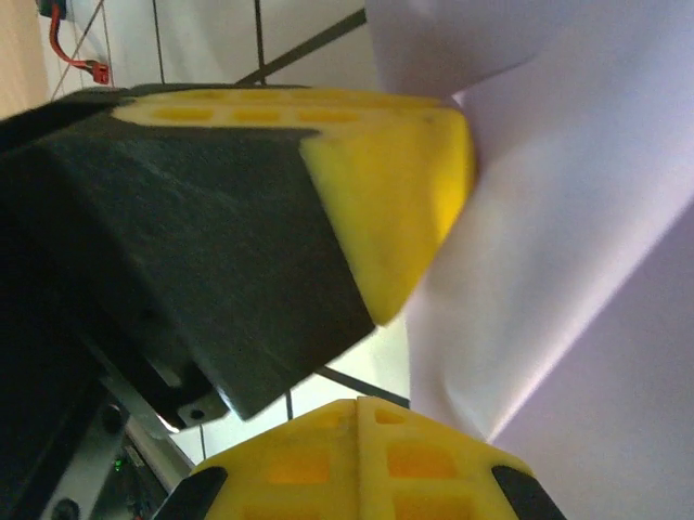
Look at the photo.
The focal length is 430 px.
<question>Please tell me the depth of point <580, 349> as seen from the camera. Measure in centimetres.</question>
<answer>7.7 centimetres</answer>
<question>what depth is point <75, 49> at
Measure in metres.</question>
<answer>0.366 metres</answer>
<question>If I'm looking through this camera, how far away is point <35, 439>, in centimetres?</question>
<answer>6.3 centimetres</answer>
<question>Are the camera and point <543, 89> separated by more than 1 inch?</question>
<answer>Yes</answer>
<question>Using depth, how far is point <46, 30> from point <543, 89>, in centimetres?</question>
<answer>59.9 centimetres</answer>
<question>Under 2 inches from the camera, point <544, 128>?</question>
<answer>No</answer>
